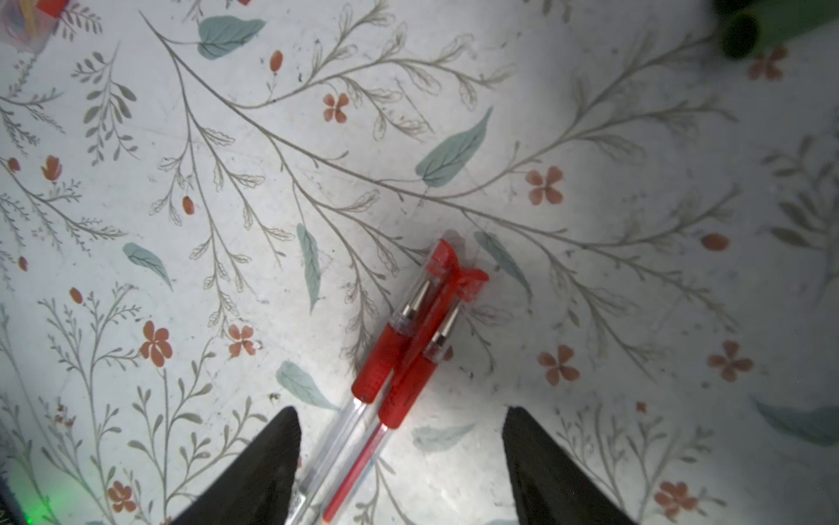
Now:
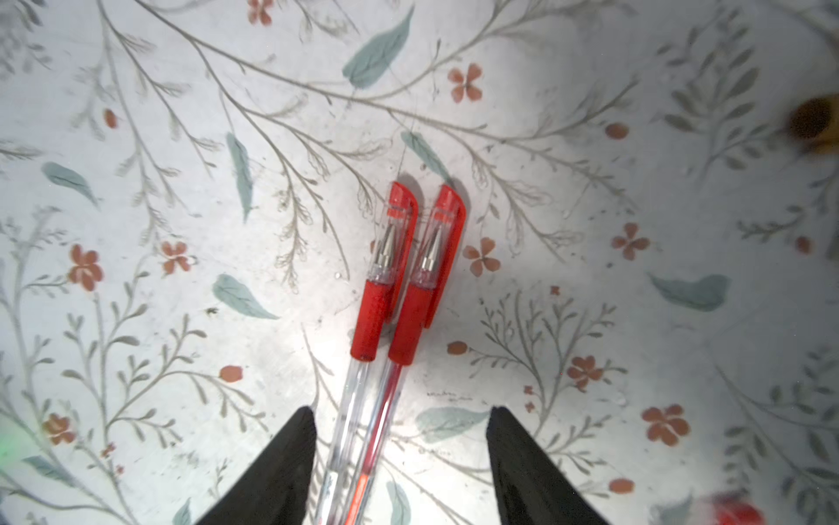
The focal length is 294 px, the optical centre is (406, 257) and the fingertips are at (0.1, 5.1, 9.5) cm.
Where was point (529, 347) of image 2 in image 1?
[610, 465]
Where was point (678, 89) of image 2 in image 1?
[788, 200]
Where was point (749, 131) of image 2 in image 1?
out of view
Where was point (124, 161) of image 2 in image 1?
[199, 245]
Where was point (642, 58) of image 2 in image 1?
[745, 167]
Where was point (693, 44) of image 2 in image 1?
[805, 154]
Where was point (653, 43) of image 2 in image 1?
[757, 151]
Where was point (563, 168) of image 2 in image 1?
[652, 278]
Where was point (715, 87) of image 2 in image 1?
[833, 200]
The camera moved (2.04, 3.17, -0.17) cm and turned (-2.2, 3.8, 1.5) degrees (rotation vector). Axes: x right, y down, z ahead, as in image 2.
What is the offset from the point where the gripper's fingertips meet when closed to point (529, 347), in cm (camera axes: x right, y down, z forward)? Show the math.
In image 1: (610, 465)
Lens distortion: small
Corrected for the turn = (610, 465) rotated by (2.2, -3.8, -1.5) degrees = (583, 436)
Disparity in y = 436 - 347 = 89 px
Pixels from centre = 436 - 257 = 179 px
Depth = (focal length * move down - pixels from centre * move ahead) / disparity = (294 * 3.17 - 179 * (-0.17)) / 89 = (931.98 - (-30.43)) / 89 = 962.41 / 89 = 10.8 cm
Right of the camera ≈ 4.5 cm
Down from the camera ≈ 3.1 cm
From the fingertips = (right, down, depth) - fingertips = (4.5, 3.1, 10.8) - (0.1, 5.1, 9.5) = (4.4, -2.0, 1.3) cm
Between the fingers? no
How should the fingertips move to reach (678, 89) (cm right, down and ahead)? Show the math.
In image 1: (788, 200)
Lens distortion: small
Corrected for the turn = (788, 200) rotated by (2.2, -3.8, -1.5) degrees = (741, 184)
Disparity in y = 184 - 89 = 95 px
Pixels from centre = 184 - 257 = -73 px
Depth = (focal length * move down - pixels from centre * move ahead) / disparity = (294 * 3.17 - (-73) * (-0.17)) / 95 = (931.98 - 12.41) / 95 = 919.57 / 95 = 9.7 cm
Right of the camera ≈ 9.0 cm
Down from the camera ≈ -5.2 cm
From the fingertips = (right, down, depth) - fingertips = (9.0, -5.2, 9.7) - (0.1, 5.1, 9.5) = (8.9, -10.3, 0.2) cm
Between the fingers? no
